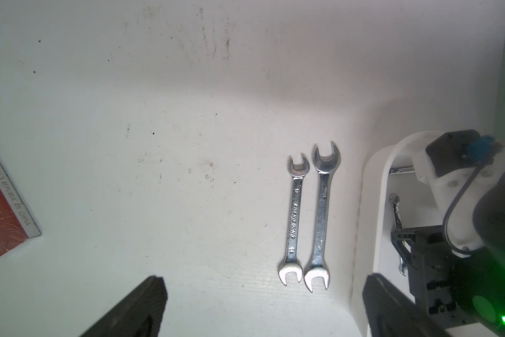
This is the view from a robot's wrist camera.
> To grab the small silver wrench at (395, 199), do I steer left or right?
right
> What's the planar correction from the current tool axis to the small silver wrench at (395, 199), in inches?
right: 6.4 and down: 3.0
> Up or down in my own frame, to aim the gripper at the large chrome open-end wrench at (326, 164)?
down
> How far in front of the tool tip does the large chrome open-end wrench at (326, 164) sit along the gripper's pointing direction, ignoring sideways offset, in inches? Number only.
7.1
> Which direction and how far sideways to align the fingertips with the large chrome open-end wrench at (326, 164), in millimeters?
right: 75
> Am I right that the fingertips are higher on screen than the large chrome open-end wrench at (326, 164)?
no
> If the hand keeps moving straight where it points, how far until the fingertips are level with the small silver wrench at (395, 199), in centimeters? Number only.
16.4
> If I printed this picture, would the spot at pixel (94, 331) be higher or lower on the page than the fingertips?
lower
